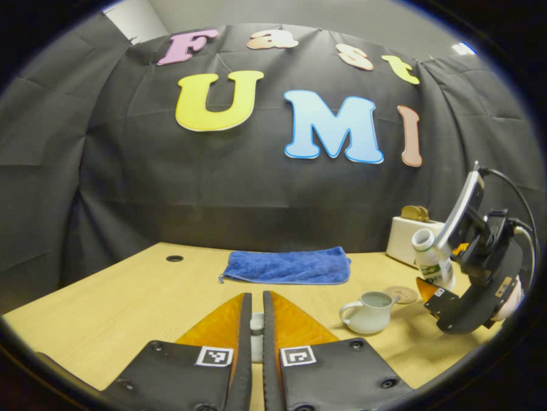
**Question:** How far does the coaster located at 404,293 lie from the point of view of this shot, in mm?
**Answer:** About 370 mm

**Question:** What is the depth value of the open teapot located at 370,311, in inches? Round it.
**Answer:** About 10 in

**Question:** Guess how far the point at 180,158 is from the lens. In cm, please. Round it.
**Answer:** About 64 cm

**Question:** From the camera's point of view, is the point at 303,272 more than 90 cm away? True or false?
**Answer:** False

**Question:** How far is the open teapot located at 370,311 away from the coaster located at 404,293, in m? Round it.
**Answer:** About 0.23 m

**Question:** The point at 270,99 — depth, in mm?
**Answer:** About 667 mm

